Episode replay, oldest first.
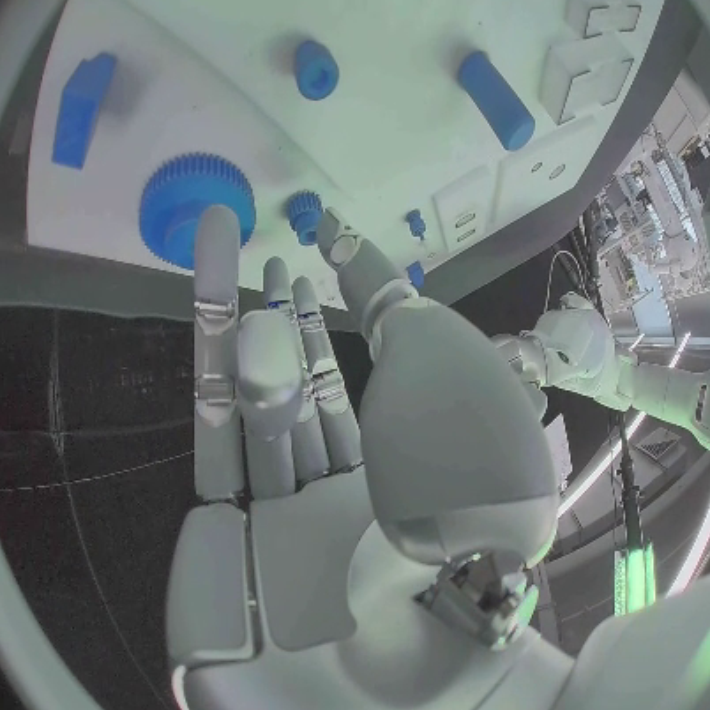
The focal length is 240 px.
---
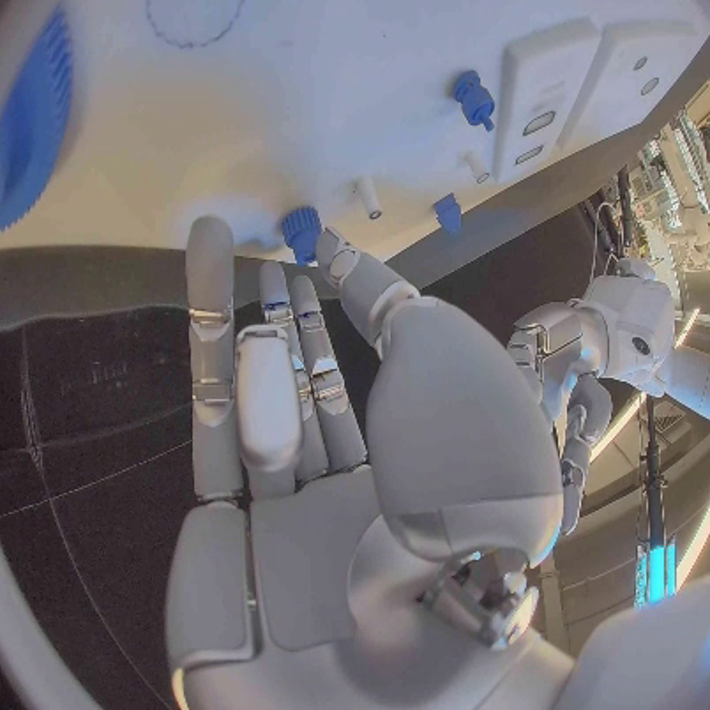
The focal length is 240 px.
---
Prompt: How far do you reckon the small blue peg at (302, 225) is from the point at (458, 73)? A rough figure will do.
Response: A string stretched from the small blue peg at (302, 225) to the point at (458, 73) would measure 10 centimetres.

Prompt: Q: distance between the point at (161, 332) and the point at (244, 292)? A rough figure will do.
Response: Taking depth into account, the point at (161, 332) and the point at (244, 292) are 48 centimetres apart.

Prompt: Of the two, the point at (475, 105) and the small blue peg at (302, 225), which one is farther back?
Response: Of the point at (475, 105) and the small blue peg at (302, 225), the more distant from the viewpoint is the small blue peg at (302, 225).

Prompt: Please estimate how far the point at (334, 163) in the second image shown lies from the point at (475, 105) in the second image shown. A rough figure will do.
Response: As the crow flies, the point at (334, 163) in the second image shown to the point at (475, 105) in the second image shown is 7 centimetres.

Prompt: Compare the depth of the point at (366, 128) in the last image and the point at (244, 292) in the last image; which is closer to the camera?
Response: Comparing the point at (366, 128) in the last image and the point at (244, 292) in the last image, the smaller distance from the camera belongs to the point at (366, 128) in the last image.

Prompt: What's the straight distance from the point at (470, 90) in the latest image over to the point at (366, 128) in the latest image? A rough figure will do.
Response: The segment joining the point at (470, 90) in the latest image and the point at (366, 128) in the latest image has a length of 5 centimetres.

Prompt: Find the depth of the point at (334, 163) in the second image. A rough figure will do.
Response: The distance between the lens and the point at (334, 163) in the second image is 10 centimetres.

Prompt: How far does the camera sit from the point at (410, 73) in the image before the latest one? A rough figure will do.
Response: The distance from the camera to the point at (410, 73) in the image before the latest one is 7 centimetres.

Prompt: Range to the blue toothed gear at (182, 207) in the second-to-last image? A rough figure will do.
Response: The camera is separated from the blue toothed gear at (182, 207) in the second-to-last image by 8 centimetres.

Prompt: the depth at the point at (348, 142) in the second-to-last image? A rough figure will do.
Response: The distance between the lens and the point at (348, 142) in the second-to-last image is 9 centimetres.

